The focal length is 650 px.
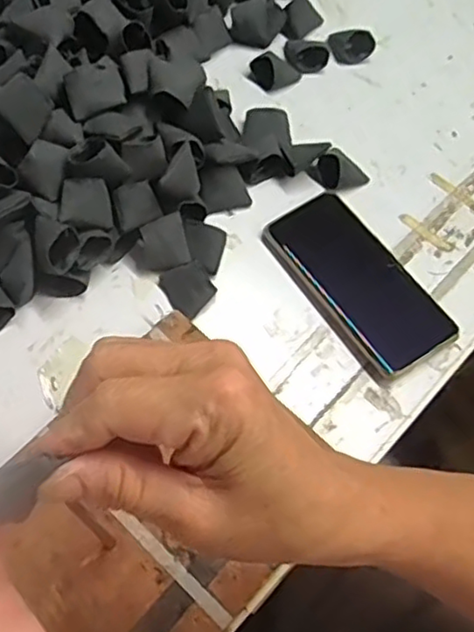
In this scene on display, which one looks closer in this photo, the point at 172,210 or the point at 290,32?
the point at 172,210

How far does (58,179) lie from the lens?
1.621 feet

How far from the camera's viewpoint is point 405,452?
121.6cm

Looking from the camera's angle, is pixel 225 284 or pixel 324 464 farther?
pixel 225 284

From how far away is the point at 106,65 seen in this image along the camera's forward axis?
53.0 cm

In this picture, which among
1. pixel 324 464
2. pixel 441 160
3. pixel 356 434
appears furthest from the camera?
pixel 441 160

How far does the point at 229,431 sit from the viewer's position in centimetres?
20.1

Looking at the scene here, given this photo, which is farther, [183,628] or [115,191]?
[115,191]

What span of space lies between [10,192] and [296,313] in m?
0.243

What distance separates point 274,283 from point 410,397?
0.446ft

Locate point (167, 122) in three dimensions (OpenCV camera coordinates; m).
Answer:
(-0.059, -0.162, 0.547)

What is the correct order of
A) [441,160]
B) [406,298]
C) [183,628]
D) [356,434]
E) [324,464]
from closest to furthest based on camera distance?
[324,464] < [183,628] < [356,434] < [406,298] < [441,160]

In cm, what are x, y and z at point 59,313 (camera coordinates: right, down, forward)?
(-13.9, -0.2, 49.9)

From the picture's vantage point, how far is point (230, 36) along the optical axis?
0.638m

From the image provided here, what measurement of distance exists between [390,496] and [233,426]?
0.088 metres

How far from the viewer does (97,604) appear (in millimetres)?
403

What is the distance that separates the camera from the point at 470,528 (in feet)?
0.920

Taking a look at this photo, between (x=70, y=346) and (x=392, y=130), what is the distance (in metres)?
0.356

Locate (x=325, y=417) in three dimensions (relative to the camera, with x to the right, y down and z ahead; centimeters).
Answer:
(6.5, 7.5, 48.7)

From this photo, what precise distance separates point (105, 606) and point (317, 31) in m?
0.561

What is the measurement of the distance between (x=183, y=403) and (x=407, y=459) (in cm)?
109.3

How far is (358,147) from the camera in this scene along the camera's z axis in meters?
0.603

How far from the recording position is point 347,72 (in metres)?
0.648
